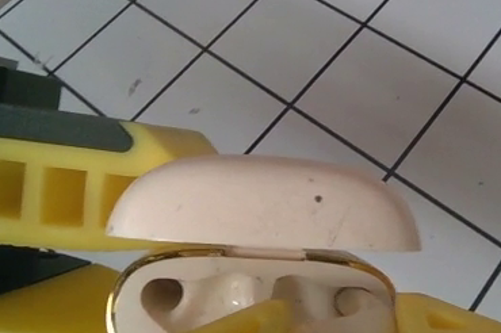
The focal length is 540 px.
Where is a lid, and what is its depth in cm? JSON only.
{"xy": [253, 202], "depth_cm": 8.3}
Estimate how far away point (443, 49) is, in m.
0.448
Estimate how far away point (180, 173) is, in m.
0.084
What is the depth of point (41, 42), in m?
0.496
